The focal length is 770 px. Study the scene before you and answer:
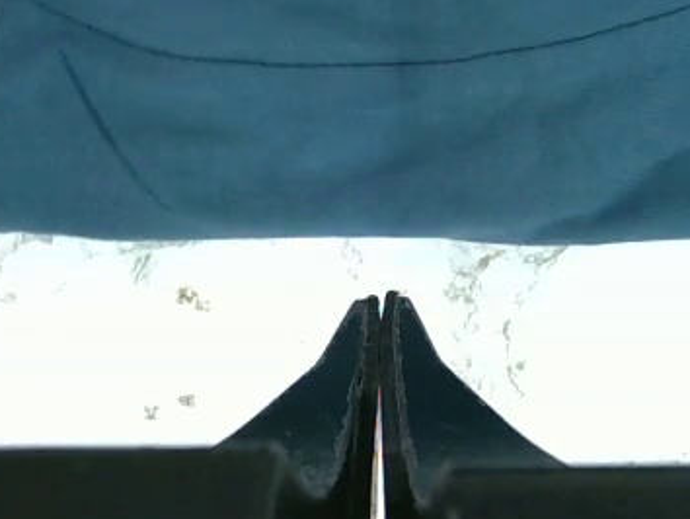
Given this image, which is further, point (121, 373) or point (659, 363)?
point (121, 373)

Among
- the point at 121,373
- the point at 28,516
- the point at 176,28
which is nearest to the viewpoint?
the point at 28,516

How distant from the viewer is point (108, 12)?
0.186 meters

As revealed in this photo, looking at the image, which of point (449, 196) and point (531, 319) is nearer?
point (449, 196)

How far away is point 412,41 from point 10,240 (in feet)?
0.422

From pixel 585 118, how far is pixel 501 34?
0.029 metres

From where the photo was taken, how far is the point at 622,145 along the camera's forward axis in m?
0.181

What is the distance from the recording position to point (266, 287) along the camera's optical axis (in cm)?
21.9

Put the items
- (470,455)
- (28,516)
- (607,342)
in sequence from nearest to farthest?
1. (28,516)
2. (470,455)
3. (607,342)

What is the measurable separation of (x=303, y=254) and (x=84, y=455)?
179 millimetres

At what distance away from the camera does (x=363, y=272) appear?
0.702 feet

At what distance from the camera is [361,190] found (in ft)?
0.633

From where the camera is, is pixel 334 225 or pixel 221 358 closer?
pixel 334 225

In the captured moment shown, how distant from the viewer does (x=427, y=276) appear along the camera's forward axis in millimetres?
212

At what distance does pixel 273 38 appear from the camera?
18.5 centimetres

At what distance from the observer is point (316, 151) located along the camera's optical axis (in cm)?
19.1

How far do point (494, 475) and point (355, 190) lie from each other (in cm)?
16.2

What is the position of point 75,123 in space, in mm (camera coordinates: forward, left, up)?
(191, 66, 34)

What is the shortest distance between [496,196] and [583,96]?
0.105 feet

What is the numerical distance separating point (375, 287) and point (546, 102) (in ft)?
0.229

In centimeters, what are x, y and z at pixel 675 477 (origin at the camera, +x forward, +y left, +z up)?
(3.3, -1.5, -1.0)

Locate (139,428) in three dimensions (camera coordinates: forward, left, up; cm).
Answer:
(24.2, 6.3, -5.2)

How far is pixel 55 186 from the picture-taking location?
195 millimetres
